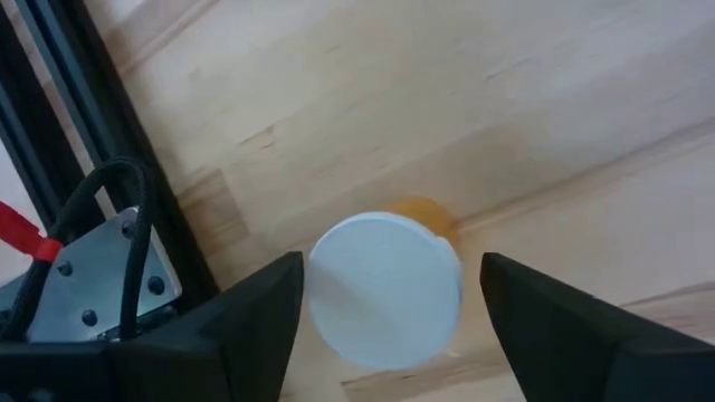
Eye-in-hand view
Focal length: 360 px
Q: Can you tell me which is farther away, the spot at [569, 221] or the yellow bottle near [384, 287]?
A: The farther one is the spot at [569, 221].
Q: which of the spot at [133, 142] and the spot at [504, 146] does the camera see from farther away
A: The spot at [133, 142] is the more distant one.
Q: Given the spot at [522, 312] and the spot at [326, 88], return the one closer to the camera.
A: That's the spot at [522, 312].
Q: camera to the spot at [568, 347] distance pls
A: It's about 68 mm away.
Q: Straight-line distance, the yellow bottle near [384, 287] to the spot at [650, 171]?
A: My estimate is 113 mm.
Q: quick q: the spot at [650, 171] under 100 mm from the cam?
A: No
